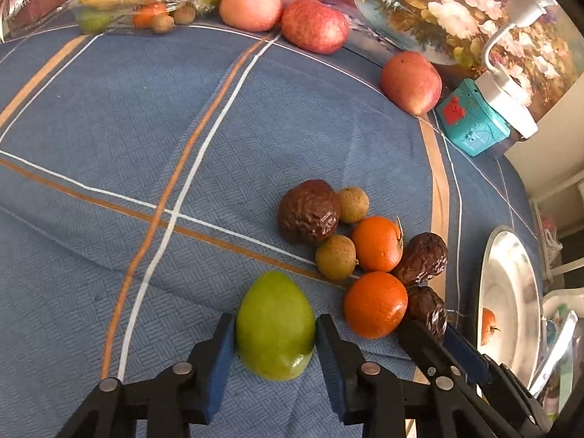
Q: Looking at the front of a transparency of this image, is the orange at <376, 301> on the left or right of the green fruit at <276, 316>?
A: right
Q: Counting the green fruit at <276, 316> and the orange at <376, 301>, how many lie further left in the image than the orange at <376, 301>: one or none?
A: one
